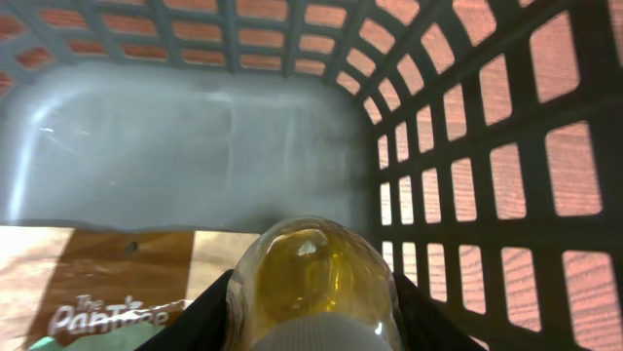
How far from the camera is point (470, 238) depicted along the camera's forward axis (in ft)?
0.424

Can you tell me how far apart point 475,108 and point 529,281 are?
0.067m

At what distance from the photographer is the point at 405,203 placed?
177 mm

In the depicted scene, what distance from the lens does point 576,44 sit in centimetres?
9.0

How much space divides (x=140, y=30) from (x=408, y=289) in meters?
0.188

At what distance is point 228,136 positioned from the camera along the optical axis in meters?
0.215

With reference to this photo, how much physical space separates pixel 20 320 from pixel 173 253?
73 millimetres

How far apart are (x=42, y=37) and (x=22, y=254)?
4.70 inches

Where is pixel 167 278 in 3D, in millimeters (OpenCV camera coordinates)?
(-81, 57, 176)

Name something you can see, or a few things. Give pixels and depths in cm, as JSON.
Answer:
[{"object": "grey basket", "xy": [467, 146], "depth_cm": 13.3}, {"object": "brown packet", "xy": [107, 283], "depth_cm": 16.7}]

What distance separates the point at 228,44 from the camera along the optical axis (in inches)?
7.22

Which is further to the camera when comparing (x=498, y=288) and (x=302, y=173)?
(x=302, y=173)

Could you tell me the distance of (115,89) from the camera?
0.207 metres

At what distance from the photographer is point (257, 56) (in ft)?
0.637

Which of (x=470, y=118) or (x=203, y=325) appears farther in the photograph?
(x=470, y=118)

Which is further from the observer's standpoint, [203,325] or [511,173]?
[511,173]

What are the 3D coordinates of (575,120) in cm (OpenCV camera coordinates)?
(7.6, -1.6, 9.0)

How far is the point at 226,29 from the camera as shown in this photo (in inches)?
6.75
